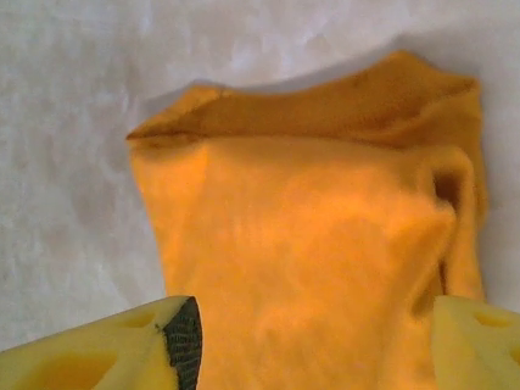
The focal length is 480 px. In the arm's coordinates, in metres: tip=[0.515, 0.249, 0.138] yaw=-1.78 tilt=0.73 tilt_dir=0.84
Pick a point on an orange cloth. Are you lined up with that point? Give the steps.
Orange cloth: at (316, 212)
Spot straight below the gripper: (483, 213)
Offset right in the image ≈ -0.061 m
Offset up in the image ≈ -0.006 m
Image right, in the arm's axes = (cos(yaw), sin(yaw)) = (cos(-1.78), sin(-1.78)) = (-0.208, -0.978)
Image up, in the arm's axes = (-sin(yaw), cos(yaw)) = (0.978, -0.208)
Move = offset right · image right + offset up · image up = -0.061 · (-0.208, -0.978) + (-0.006) · (0.978, -0.208) = (0.007, 0.061) m
Target = tip + move = (0.515, 0.249) + (0.007, 0.061) = (0.522, 0.310) m
Length of the move = √(0.007² + 0.061²) = 0.061 m
Lined up (within 0.02 m)? 0.061 ≥ 0.02, so no
